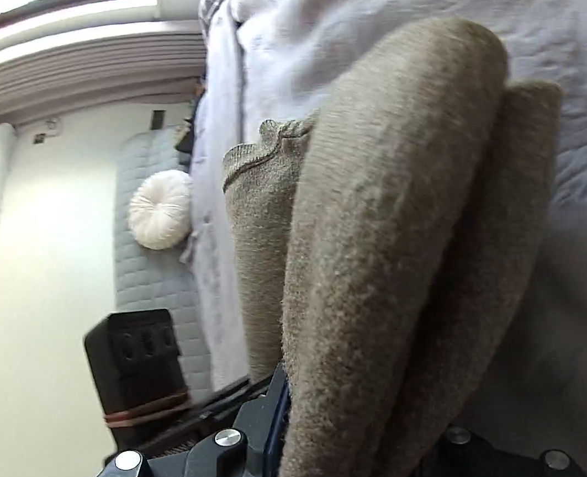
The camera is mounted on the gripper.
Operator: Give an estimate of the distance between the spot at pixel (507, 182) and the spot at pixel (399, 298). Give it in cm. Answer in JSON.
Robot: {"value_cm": 3}
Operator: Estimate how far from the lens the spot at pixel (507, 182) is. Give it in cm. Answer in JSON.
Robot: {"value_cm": 6}
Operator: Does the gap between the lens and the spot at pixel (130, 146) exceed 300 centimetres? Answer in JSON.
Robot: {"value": false}
